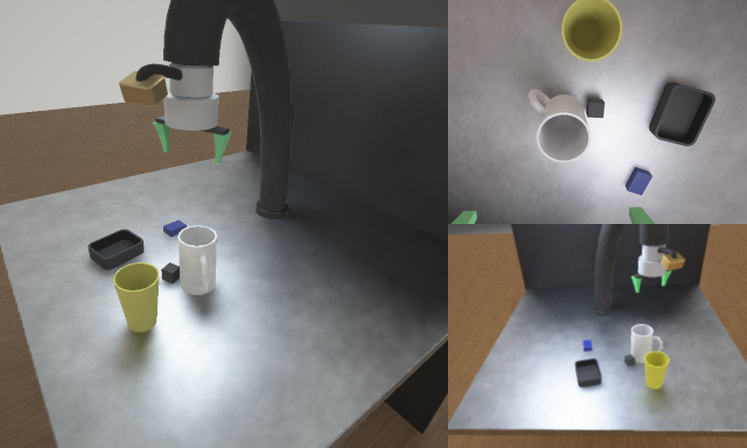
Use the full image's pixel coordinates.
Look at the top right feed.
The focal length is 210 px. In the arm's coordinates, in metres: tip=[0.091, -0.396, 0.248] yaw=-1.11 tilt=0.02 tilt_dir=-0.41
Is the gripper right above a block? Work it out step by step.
Block: at (595, 108)
Going straight down, the gripper lands at: (561, 101)
Offset right in the image ≈ 0.057 m
Offset up in the image ≈ -0.007 m
Image right, in the arm's axes = (cos(yaw), sin(yaw)) = (cos(-1.11), sin(-1.11)) = (0.445, -0.896)
Image up, in the arm's axes = (-sin(yaw), cos(yaw)) = (0.896, 0.445)
Move = offset right × image right + offset up × image up = 0.057 × (0.445, -0.896) + (-0.007) × (0.896, 0.445) = (0.019, -0.054) m
Goal = tip + move = (0.091, -0.396) + (0.019, -0.054) = (0.110, -0.450) m
Distance to move = √(0.019² + (-0.054)²) = 0.057 m
Lined up (within 0.02 m)? 0.057 ≥ 0.02, so no
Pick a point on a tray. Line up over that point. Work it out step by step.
Tray: at (681, 114)
Going straight down, the gripper lands at: (561, 101)
Offset right in the image ≈ 0.217 m
Offset up in the image ≈ -0.028 m
Image right, in the arm's axes = (cos(yaw), sin(yaw)) = (cos(-1.11), sin(-1.11)) = (0.445, -0.896)
Image up, in the arm's axes = (-sin(yaw), cos(yaw)) = (0.896, 0.445)
Move = offset right × image right + offset up × image up = 0.217 × (0.445, -0.896) + (-0.028) × (0.896, 0.445) = (0.071, -0.207) m
Goal = tip + move = (0.091, -0.396) + (0.071, -0.207) = (0.162, -0.603) m
Distance to move = √(0.071² + (-0.207)²) = 0.219 m
Lined up before moving (within 0.02 m)? 0.219 ≥ 0.02, so no
